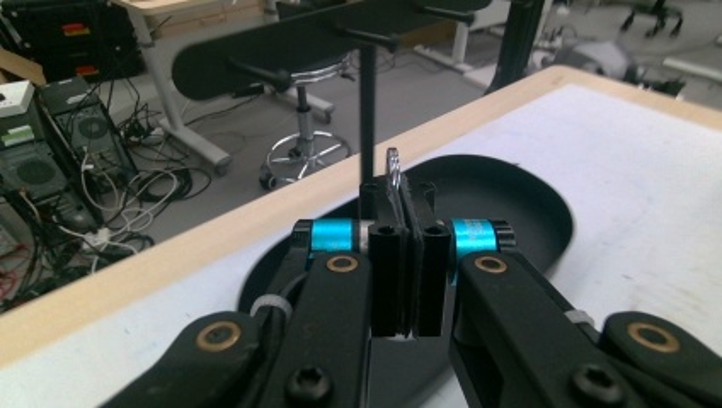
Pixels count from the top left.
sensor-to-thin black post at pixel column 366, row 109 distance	25.6 centimeters.
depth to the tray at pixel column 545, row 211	34.4 centimeters.
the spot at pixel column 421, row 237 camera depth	8.1 centimeters.
